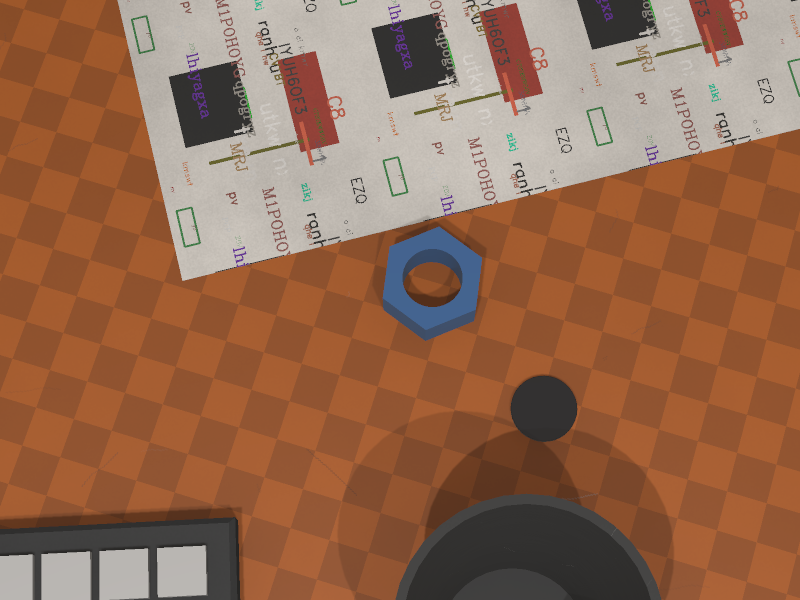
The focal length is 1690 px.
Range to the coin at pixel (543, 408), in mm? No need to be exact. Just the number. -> 582
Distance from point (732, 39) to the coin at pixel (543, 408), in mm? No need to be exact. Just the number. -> 155
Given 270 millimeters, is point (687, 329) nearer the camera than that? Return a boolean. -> False
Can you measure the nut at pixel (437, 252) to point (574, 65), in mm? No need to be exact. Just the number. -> 91
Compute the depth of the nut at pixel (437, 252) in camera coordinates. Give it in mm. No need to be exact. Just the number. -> 584
